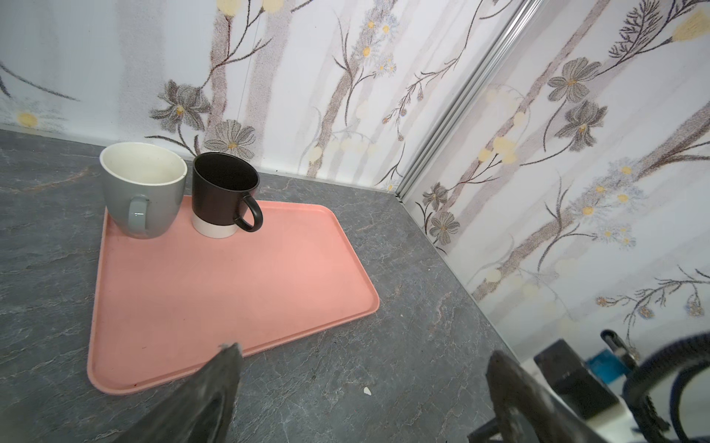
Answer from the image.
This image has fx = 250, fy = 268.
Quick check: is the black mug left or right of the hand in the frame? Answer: Left.
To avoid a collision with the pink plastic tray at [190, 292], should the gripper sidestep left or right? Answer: Right.
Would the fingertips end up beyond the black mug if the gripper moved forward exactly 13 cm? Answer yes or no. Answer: No.
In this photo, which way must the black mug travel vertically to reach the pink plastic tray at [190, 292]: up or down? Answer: Down.
